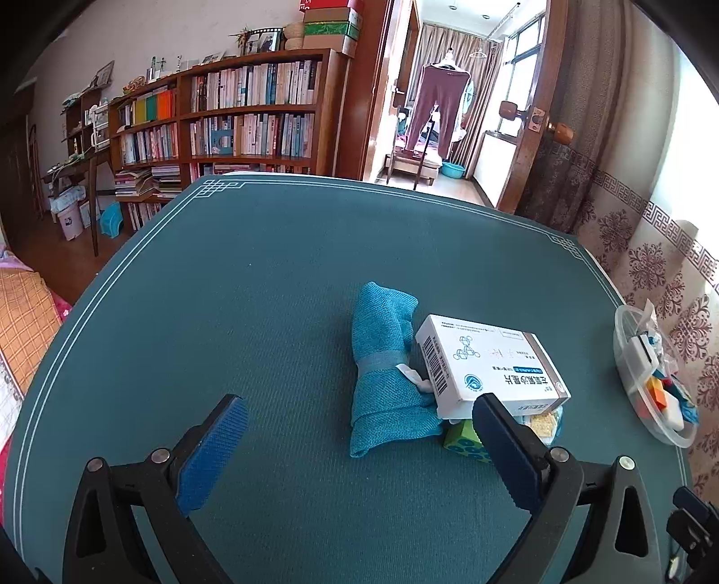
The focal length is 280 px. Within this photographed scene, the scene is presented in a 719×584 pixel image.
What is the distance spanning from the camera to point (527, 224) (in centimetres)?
44.0

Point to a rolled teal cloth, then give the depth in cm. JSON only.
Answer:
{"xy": [387, 369], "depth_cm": 15.6}

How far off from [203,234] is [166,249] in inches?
2.02

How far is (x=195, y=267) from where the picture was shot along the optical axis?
24.4 centimetres

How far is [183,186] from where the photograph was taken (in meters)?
1.186

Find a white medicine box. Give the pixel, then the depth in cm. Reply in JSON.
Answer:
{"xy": [490, 366], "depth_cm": 14.3}

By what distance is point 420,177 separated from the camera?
2.981 m

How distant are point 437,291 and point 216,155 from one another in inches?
55.42

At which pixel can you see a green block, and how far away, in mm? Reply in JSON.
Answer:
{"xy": [463, 443], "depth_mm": 142}

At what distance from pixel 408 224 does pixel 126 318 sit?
1.129 feet

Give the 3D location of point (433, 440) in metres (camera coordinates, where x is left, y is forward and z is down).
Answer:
(-0.046, 0.162, 0.080)

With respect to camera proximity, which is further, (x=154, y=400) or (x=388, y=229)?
(x=388, y=229)

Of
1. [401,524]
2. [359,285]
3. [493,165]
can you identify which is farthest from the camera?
[493,165]

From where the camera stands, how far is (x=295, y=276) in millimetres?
251

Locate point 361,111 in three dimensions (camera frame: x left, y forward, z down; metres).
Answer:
(0.001, 1.012, -0.935)

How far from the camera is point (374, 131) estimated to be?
1.163 meters

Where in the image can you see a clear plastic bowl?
(645,403)

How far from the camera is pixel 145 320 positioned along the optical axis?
19.0 centimetres

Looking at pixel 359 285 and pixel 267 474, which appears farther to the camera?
pixel 359 285

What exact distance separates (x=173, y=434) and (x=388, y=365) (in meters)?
0.146

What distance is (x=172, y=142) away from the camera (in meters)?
1.041
